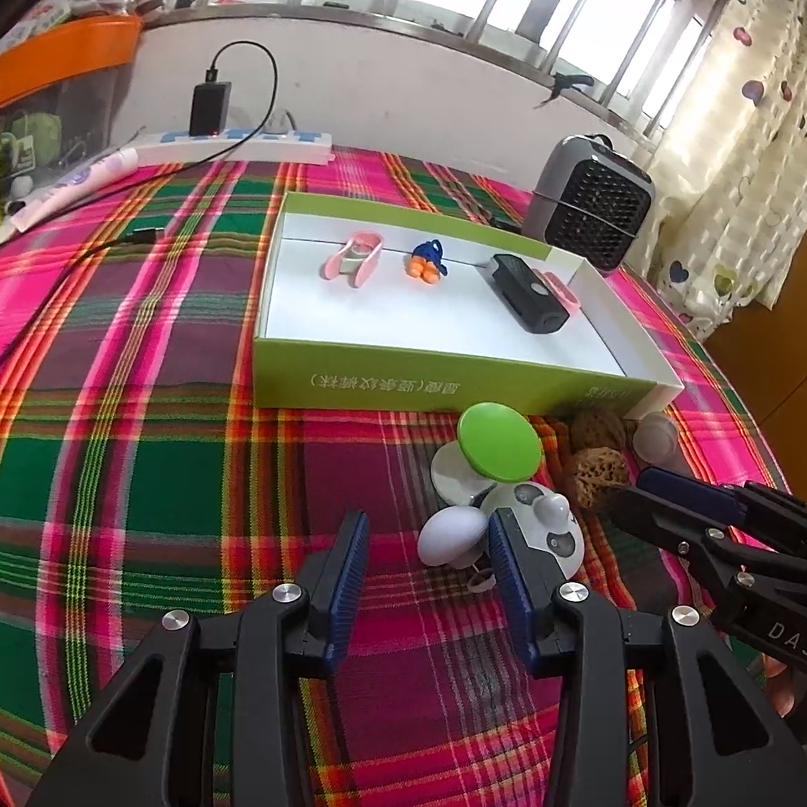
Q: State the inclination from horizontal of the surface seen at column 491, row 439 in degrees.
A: Approximately 1 deg.
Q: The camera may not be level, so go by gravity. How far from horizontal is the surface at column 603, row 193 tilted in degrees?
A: Approximately 84 deg.
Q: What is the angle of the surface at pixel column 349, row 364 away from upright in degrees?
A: Approximately 1 deg.
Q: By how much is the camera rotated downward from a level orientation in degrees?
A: Approximately 47 deg.
